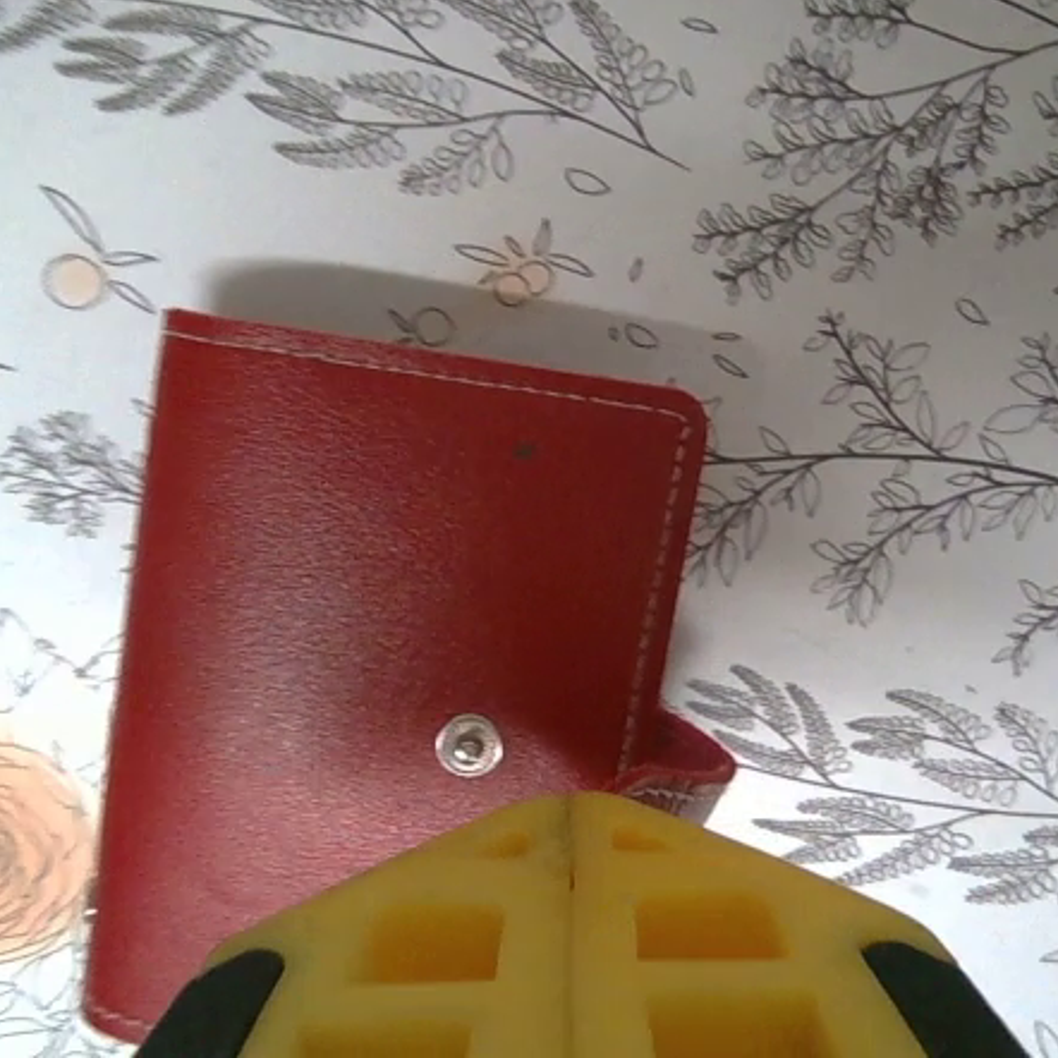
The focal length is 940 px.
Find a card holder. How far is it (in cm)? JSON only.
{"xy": [386, 630], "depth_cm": 12.6}
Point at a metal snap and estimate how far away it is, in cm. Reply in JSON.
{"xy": [472, 738], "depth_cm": 12.9}
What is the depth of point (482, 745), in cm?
12.9
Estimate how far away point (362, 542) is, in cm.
12.5
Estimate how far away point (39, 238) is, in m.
0.13
